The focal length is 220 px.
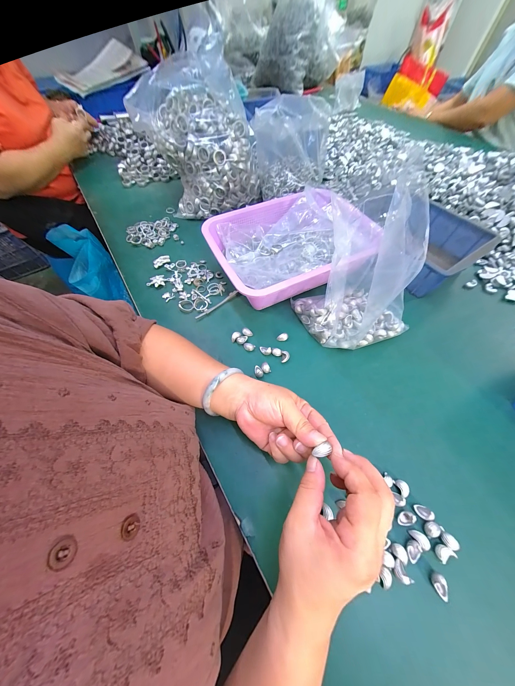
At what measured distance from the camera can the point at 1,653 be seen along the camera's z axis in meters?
0.094

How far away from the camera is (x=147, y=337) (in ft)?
0.959

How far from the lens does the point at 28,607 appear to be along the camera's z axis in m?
0.104

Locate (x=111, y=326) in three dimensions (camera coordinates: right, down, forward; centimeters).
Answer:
(-16.6, -1.8, 24.6)

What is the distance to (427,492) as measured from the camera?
266 millimetres

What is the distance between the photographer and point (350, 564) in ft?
0.473

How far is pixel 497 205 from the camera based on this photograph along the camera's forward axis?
0.465 metres

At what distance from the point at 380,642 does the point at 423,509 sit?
129mm

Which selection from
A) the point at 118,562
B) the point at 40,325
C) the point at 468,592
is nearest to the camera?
the point at 118,562

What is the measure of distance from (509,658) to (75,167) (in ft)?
3.962

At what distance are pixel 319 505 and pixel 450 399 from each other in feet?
0.945

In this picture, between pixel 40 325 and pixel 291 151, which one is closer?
pixel 40 325

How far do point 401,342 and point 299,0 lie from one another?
60.23 inches

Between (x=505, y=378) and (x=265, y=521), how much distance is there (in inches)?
16.62

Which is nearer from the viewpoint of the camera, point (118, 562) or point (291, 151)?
point (118, 562)

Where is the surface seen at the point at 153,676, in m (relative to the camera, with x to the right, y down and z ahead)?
(-0.056, 0.181, 0.117)

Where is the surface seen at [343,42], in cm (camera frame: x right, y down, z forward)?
(37.2, -130.9, 94.0)

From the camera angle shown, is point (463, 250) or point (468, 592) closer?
point (468, 592)

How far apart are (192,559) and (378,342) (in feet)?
1.222

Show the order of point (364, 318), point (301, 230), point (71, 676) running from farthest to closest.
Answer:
point (301, 230), point (364, 318), point (71, 676)

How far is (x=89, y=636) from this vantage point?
0.112 meters

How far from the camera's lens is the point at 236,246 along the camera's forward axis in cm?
44.2

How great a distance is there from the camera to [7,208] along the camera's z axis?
2.115 feet
